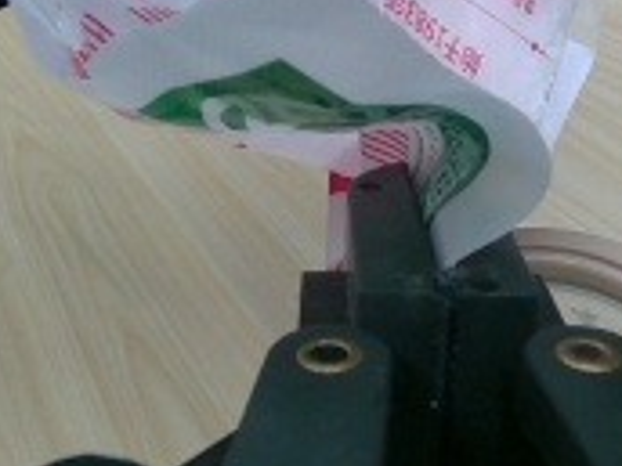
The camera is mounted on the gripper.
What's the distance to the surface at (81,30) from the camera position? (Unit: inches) Its depth is about 5.2 inches.
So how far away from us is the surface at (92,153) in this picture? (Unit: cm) It's roughly 37.9 centimetres from the lens.
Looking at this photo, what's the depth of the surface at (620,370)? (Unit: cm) Roughly 7.2 centimetres from the viewpoint.
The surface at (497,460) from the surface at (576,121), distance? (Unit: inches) My estimate is 10.1 inches.
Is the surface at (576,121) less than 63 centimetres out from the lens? yes
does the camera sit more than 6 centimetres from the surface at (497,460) yes
